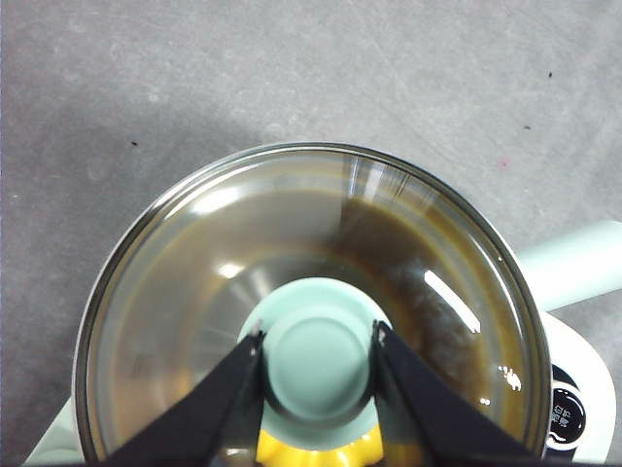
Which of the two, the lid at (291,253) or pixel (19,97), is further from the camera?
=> Pixel (19,97).
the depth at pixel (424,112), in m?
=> Approximately 0.339 m.
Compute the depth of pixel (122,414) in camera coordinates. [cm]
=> Approximately 14.5 cm.
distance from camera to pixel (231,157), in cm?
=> Approximately 16.8 cm.
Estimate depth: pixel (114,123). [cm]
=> Approximately 32.1 cm.
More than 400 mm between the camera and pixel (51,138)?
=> No.
